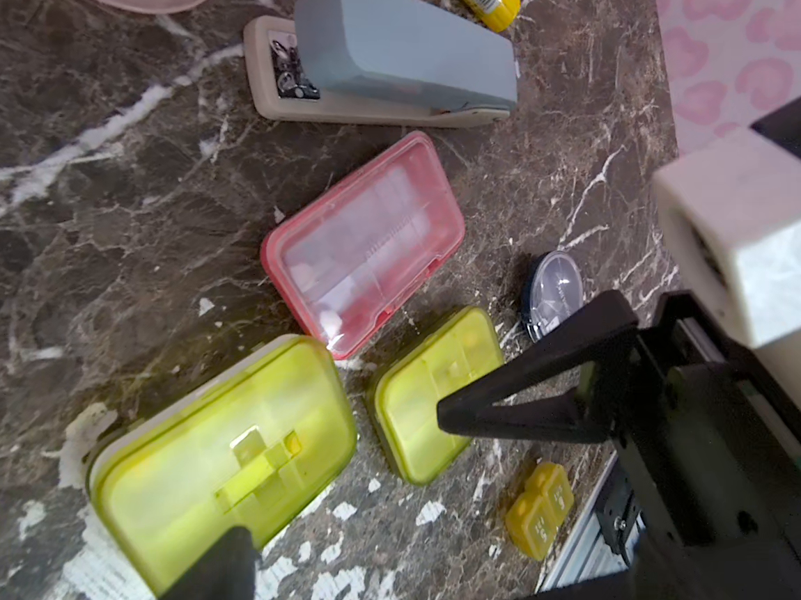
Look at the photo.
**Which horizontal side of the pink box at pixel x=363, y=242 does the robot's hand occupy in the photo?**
right

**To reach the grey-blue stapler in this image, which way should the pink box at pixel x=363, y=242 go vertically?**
up

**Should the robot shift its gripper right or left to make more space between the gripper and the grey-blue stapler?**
right

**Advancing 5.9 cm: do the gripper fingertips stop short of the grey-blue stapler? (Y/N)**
Y

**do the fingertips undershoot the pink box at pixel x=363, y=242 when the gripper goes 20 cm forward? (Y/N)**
N

